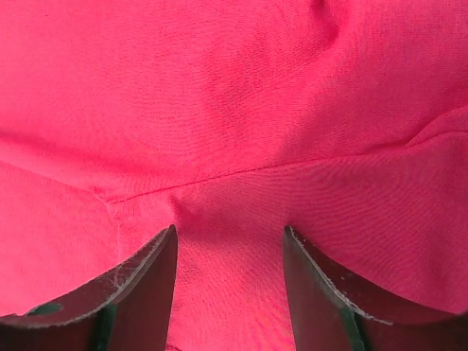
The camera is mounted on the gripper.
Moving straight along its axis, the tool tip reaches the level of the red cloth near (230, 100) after forty-one millimetres.
